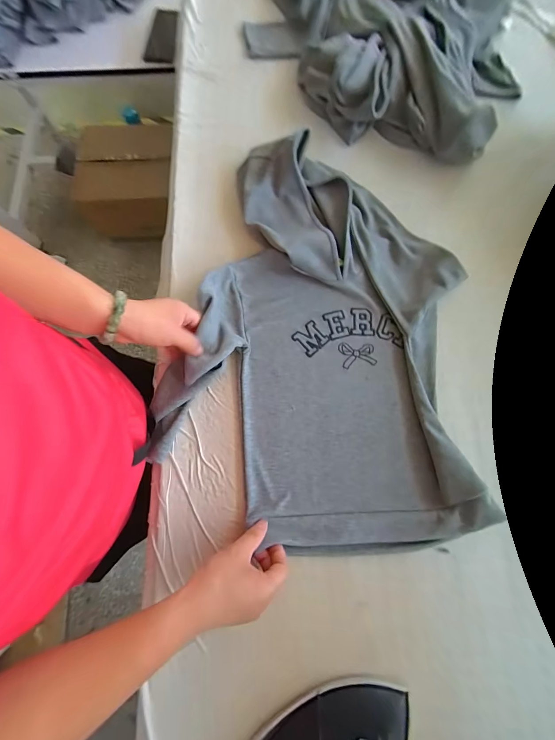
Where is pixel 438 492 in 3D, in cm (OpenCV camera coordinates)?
(22.3, 16.9, 43.6)

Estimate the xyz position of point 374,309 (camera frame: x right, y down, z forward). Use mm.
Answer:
(155, -97, 503)

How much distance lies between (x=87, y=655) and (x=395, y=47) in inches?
36.69

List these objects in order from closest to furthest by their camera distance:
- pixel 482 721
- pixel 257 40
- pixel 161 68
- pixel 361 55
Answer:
1. pixel 482 721
2. pixel 361 55
3. pixel 257 40
4. pixel 161 68

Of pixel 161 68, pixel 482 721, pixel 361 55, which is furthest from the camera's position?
pixel 161 68

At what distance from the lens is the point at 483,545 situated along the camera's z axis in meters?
0.438

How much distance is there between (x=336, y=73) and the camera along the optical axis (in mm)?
521

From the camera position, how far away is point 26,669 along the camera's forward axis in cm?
27.9

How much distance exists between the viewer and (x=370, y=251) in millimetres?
522

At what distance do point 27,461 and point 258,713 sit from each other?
1.379 ft

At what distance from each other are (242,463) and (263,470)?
3.2cm

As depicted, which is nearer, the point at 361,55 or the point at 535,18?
the point at 361,55

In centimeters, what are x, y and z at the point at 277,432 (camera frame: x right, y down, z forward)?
(0.0, 9.1, 46.3)

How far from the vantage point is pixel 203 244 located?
547 mm

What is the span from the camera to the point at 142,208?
125.0 cm

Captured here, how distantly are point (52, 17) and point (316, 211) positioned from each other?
85.4 centimetres

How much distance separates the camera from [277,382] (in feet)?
1.571

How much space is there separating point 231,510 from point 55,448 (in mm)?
247

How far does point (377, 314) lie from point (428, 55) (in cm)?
45.1

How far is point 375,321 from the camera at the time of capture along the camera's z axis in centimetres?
50.2

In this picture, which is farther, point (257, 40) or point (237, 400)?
point (257, 40)

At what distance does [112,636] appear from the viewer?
11.88 inches

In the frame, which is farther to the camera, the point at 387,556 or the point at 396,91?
the point at 396,91
